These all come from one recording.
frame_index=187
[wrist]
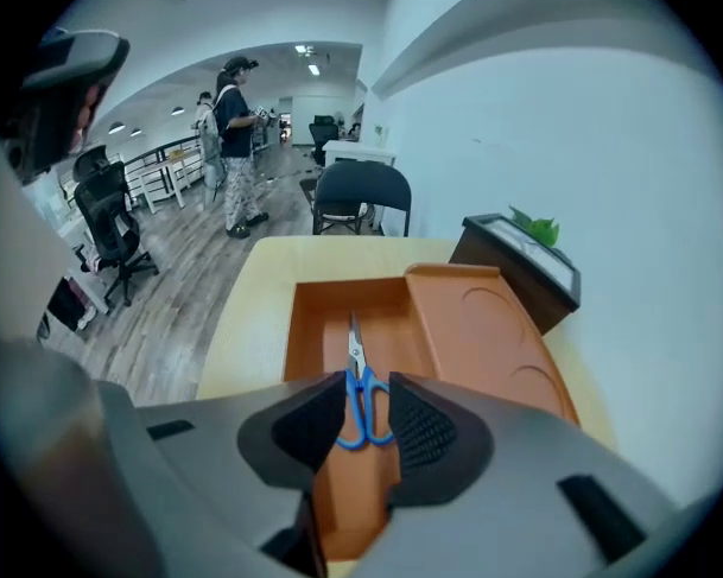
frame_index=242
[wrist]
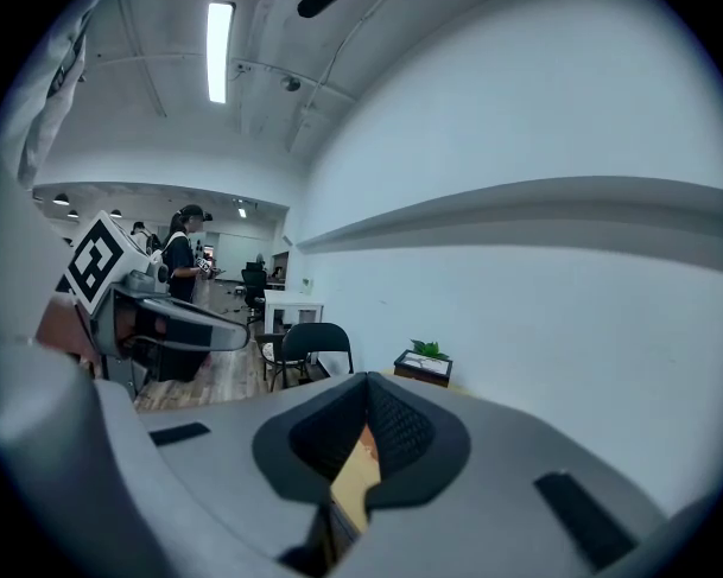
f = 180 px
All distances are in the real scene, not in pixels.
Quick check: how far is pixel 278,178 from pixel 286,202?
It's about 0.463 metres.
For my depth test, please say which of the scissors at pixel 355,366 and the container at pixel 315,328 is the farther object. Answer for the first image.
The container, I'd say.
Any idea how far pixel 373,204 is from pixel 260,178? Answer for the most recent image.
approx 2.737 metres
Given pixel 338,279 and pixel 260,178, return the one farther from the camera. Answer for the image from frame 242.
My answer is pixel 260,178.
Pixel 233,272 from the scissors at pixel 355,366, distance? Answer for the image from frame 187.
Roughly 1.534 metres.
